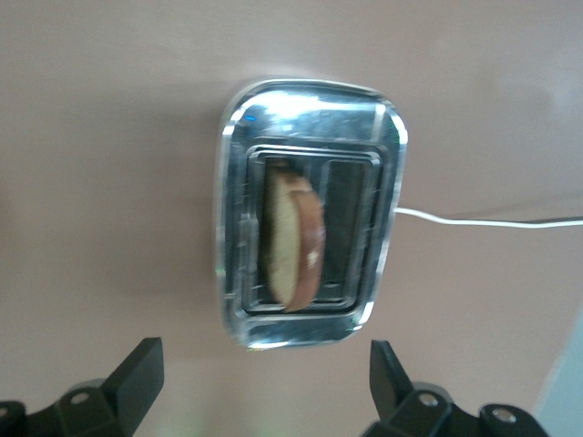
Prompt: For alignment with the bread @ [292, 209], what lateral step should the arm take?
Response: 0.011 metres right

Prompt: How far does the hand have to reach forward to get level with the bread @ [292, 209]?
1: 0.010 metres
2: 0.022 metres
3: 0.048 metres
4: 0.102 metres
Response: 4

